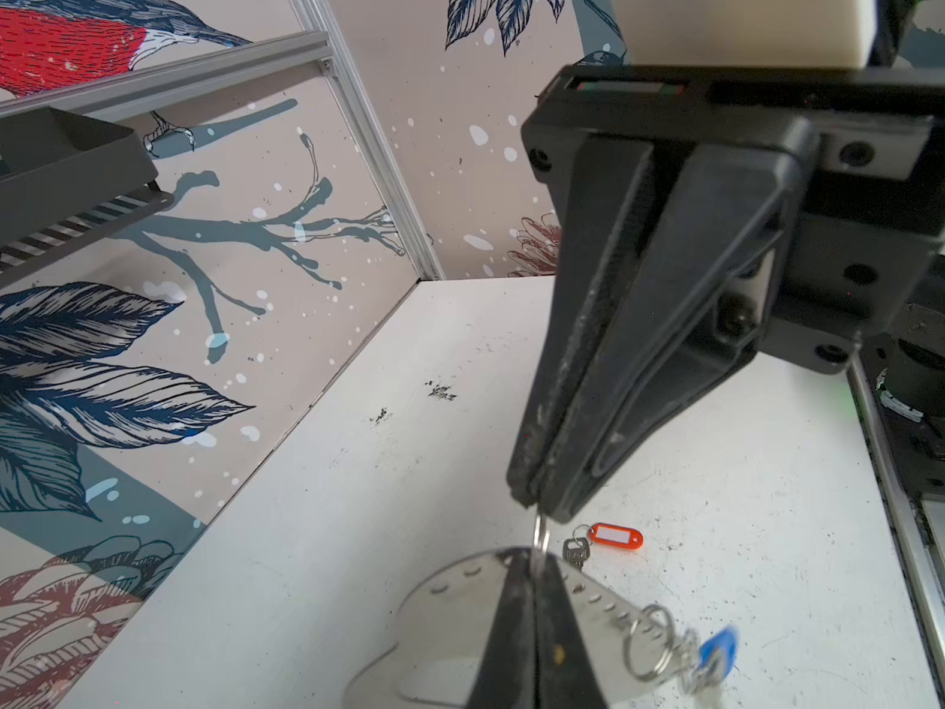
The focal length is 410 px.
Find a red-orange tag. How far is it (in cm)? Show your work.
Pixel: (614, 535)
Opposite edges: (589, 530), (643, 541)
Apparent size = sqrt((643 - 589)^2 + (541 - 530)^2) = 55 px
Physical size ≈ 4.8 cm
Depth = focal length * physical size / apparent size = 410 * 4.8 / 55 = 35.8 cm
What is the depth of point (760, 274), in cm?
9.5
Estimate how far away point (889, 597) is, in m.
0.290
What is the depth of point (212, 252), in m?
0.555
